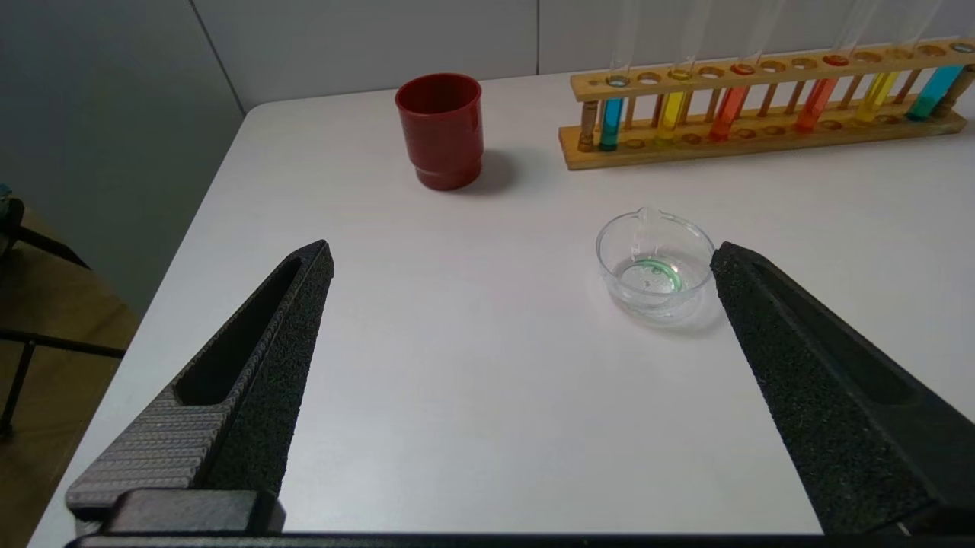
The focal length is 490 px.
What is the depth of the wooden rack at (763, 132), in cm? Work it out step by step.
Real size ~ 9.5 cm
Opposite edges: (763, 57), (772, 150)
Size in pixels = sqrt((772 - 763)**2 + (150 - 57)**2) = 93 px
Distance = focal length * real size / size in pixels = 490 * 9.5 / 93 = 50.1 cm
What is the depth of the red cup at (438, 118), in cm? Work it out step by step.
Real size ~ 11.4 cm
Opposite edges: (437, 74), (442, 189)
Size in pixels = sqrt((442 - 437)**2 + (189 - 74)**2) = 115 px
Distance = focal length * real size / size in pixels = 490 * 11.4 / 115 = 48.6 cm
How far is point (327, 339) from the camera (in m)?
0.392
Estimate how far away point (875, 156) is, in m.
0.488
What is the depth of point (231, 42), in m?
0.607
